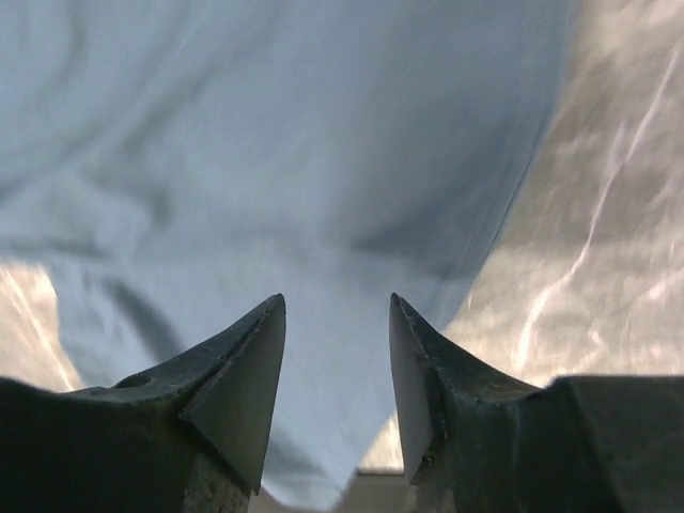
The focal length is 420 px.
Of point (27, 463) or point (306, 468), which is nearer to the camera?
point (27, 463)

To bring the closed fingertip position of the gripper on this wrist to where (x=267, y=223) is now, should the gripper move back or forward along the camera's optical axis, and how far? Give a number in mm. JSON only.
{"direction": "forward", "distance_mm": 33}

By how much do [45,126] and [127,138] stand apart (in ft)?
0.140

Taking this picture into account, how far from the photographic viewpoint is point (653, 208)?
0.139m

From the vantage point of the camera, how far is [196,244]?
7.88 inches

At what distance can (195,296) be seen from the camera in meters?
0.221

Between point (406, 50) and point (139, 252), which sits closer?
point (406, 50)

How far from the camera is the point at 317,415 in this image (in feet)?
0.820

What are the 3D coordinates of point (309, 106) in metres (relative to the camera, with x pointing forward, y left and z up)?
(0.150, 0.015, 0.053)

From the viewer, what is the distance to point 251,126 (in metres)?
0.160

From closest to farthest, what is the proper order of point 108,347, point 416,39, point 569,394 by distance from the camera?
point 569,394
point 416,39
point 108,347

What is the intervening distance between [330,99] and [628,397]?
0.135 metres

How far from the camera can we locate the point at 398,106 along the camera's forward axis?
14.2 centimetres

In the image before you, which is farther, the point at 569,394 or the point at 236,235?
the point at 236,235

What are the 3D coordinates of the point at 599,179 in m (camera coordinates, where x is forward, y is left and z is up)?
(0.138, -0.082, 0.025)

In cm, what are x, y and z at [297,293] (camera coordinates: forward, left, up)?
(20.0, 2.5, -1.9)

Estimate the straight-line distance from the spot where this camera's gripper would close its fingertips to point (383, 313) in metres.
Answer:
0.050

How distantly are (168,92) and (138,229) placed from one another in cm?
7.5

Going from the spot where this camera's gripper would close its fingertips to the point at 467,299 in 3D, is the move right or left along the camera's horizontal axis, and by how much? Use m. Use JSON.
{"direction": "right", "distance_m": 0.055}

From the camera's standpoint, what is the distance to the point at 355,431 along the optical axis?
9.80 inches

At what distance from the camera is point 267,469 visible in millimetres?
294

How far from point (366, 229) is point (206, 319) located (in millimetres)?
112

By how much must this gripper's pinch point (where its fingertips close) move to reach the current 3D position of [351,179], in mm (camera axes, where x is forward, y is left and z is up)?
(12, -5, 47)

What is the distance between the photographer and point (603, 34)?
0.117m

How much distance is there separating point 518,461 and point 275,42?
142mm

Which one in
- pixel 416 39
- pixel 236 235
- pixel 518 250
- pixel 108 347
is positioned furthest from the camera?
pixel 108 347

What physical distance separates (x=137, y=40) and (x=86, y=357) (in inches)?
8.81
